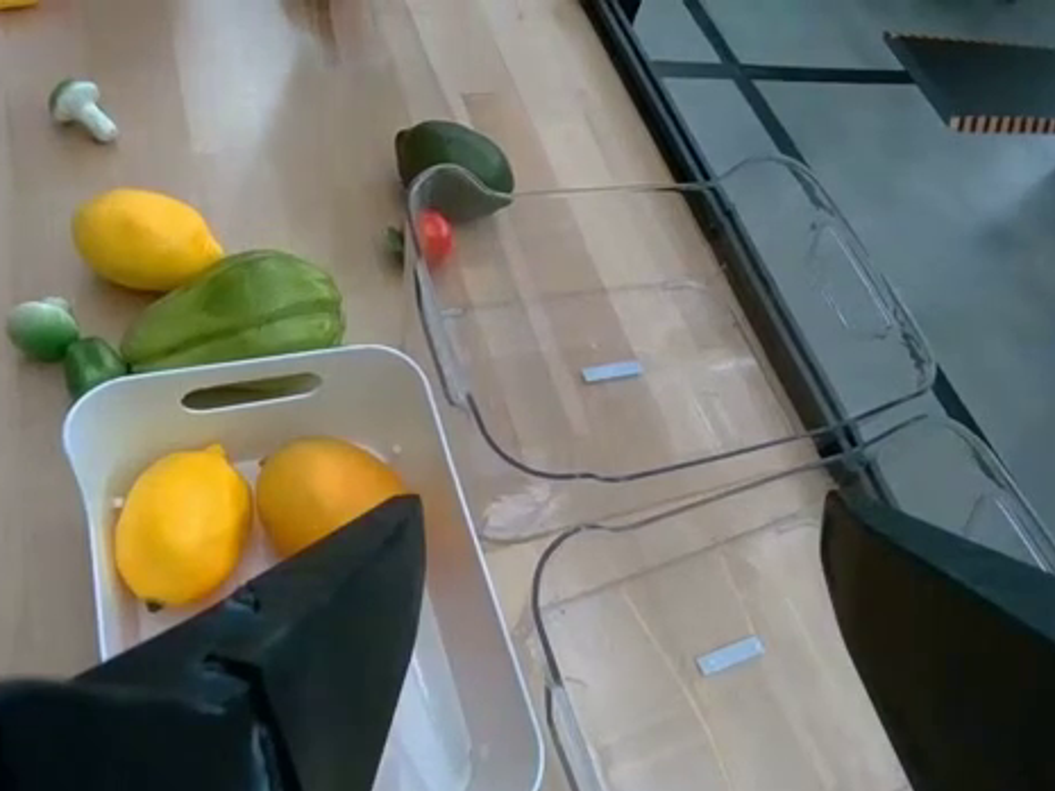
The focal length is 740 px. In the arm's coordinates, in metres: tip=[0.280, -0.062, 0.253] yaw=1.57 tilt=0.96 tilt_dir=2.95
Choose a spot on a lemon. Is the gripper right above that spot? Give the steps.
Lemon: at (180, 526)
Going straight down, the gripper lands at: (415, 765)
Offset right in the picture ≈ -0.106 m
Offset up in the picture ≈ 0.075 m
Picture right, in the arm's axes = (cos(yaw), sin(yaw)) = (cos(1.57), sin(1.57)) = (0.001, 1.000)
Picture up, in the arm's axes = (-sin(yaw), cos(yaw)) = (-1.000, 0.001)
Move = offset right × picture right + offset up × picture up = -0.106 × (0.001, 1.000) + 0.075 × (-1.000, 0.001) = (-0.075, -0.106) m
Goal = tip + move = (0.280, -0.062) + (-0.075, -0.106) = (0.205, -0.168) m
Length of the move = √((-0.075)² + (-0.106)²) = 0.130 m
Lined up (within 0.02 m)? 0.130 ≥ 0.02, so no
